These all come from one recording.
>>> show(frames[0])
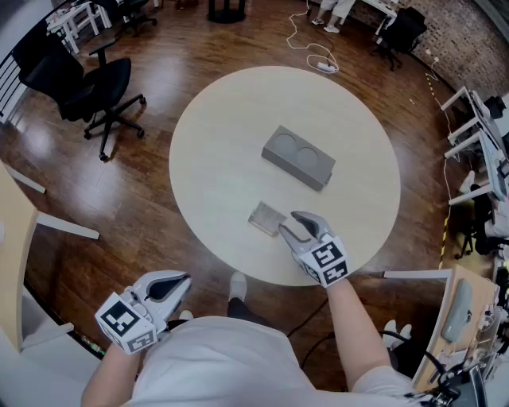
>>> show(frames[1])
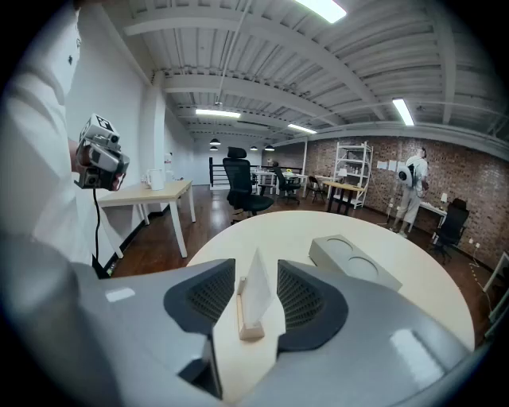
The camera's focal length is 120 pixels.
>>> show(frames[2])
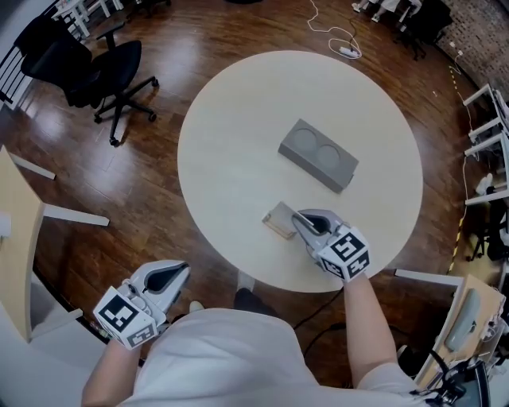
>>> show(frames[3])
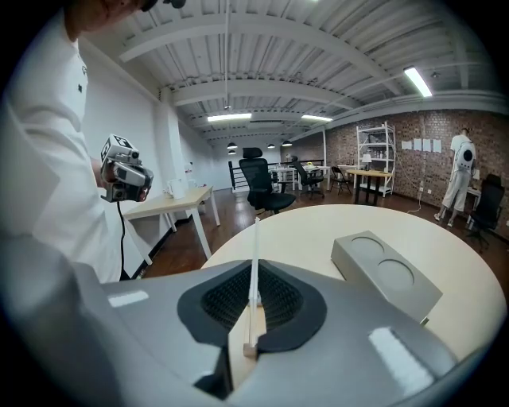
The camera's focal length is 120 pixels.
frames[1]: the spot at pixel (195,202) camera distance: 3.05 m
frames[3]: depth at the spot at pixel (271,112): 3.95 m
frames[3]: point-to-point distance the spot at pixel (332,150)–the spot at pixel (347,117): 1.52 m
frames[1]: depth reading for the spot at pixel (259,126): 4.63 m
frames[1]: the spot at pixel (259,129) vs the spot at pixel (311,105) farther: the spot at pixel (259,129)
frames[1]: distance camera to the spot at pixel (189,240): 1.49 m
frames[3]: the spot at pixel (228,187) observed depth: 5.99 m
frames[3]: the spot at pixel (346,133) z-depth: 3.55 m
